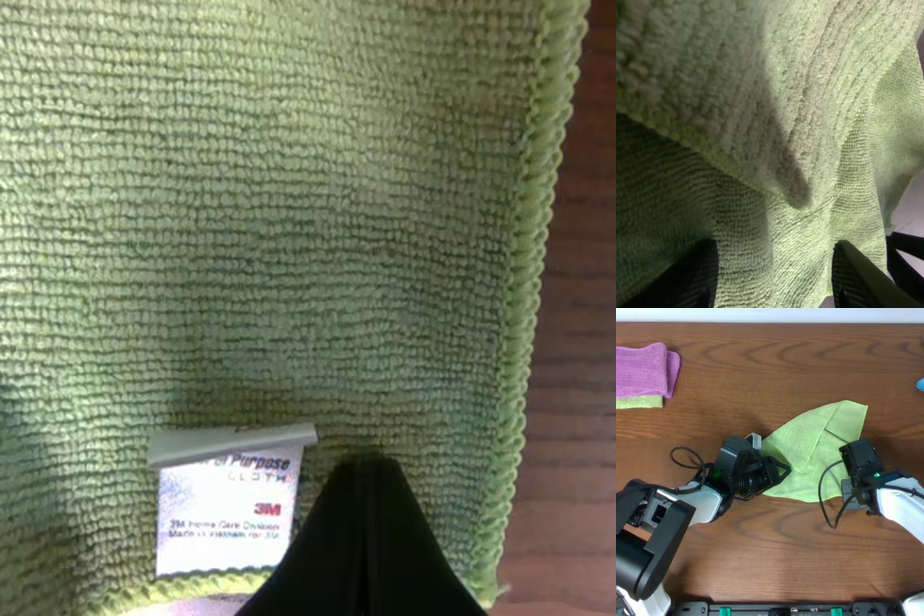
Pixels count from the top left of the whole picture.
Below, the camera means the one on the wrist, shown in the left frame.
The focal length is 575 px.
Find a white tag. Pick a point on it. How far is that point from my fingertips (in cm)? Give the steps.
Where the fingertips would meet: pixel (358, 506), depth ~ 9.5 cm
White tag: pixel (230, 500), depth ~ 8.8 cm
Ahead = object depth - fingertip depth = 8.8 - 9.5 = -0.7 cm
Right of the fingertips ~ -2.0 cm
Down from the fingertips ~ -0.3 cm
Straight-line distance = sqrt(ahead**2 + right**2 + down**2) = sqrt((-0.7)**2 + (-2.0)**2 + (-0.3)**2) = 2.1 cm
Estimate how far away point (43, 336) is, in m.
0.08
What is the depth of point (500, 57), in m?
0.08
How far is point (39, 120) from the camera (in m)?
0.07
